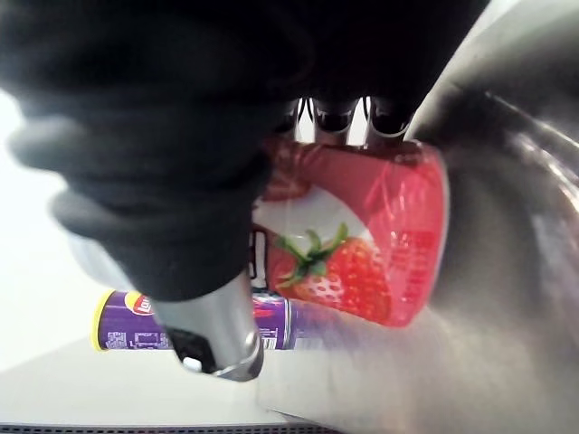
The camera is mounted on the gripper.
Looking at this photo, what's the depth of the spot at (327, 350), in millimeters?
It's about 238 millimeters away.

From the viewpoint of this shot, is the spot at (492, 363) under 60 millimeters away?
Nope.

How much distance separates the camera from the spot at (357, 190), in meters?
Its depth is about 0.086 meters.

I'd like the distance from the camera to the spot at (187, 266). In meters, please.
0.067 meters or so.

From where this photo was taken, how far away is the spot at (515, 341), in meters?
The depth is 0.086 meters.

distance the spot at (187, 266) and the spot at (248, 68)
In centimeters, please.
Just about 4.5 centimeters.

